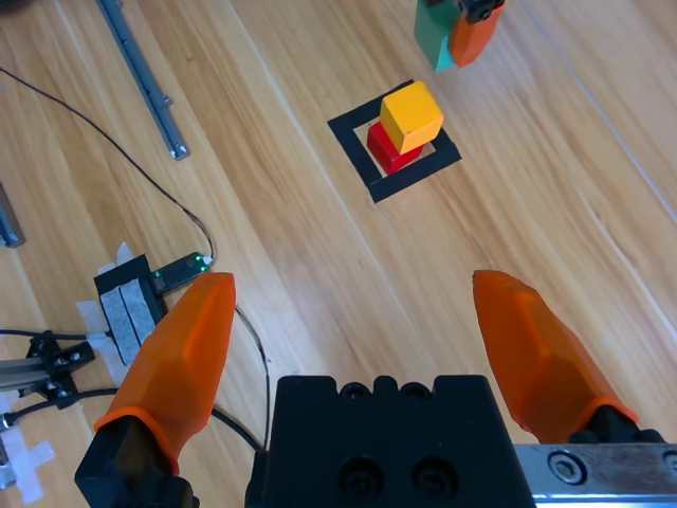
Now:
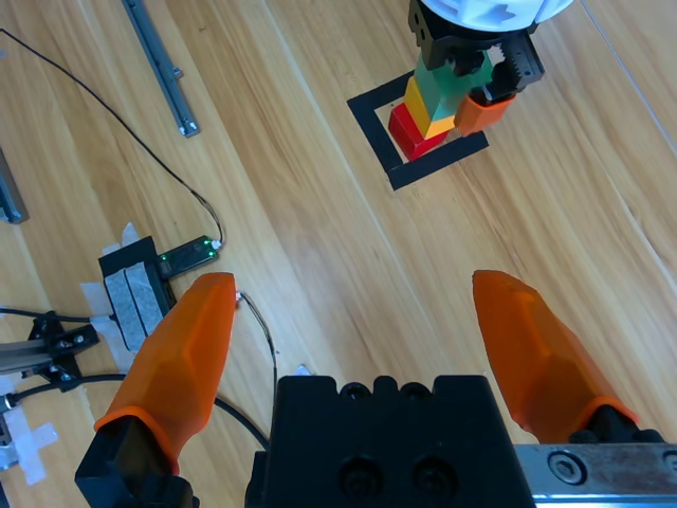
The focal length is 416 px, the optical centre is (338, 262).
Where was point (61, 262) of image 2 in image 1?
[58, 283]
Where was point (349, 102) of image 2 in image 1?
[329, 122]
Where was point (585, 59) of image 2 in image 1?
[546, 77]
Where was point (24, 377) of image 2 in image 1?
[22, 396]
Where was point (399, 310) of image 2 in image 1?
[384, 316]
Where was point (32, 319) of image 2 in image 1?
[29, 338]
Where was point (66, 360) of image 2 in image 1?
[63, 377]
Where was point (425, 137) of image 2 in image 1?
[401, 151]
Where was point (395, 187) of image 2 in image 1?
[375, 200]
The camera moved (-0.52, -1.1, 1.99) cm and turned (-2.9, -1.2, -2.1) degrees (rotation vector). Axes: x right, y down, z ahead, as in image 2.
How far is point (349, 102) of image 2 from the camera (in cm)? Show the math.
In image 1: (329, 122)
Lens distortion: small
Without the rotation = (329, 122) rotated by (2.9, 1.2, 2.1) degrees = (343, 98)
Shift in x = 343 − 349 = -6 px, too small to triangulate
Estimated depth ≈ 40.7 cm
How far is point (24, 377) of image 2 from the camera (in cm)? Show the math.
In image 1: (22, 396)
Lens distortion: small
Without the rotation = (22, 396) rotated by (2.9, 1.2, 2.1) degrees = (36, 360)
Shift in y = 360 − 377 = -17 px
Pixels from centre = 360 − 262 = 98 px
Depth = (focal length × move down − pixels from centre × move ahead) ÷ shift = (416 × (-1.1) − 98 × 1.99) ÷ (-17) = (-457.6 − 195.02) ÷ (-17) = -652.62 ÷ (-17) = 38.4 cm
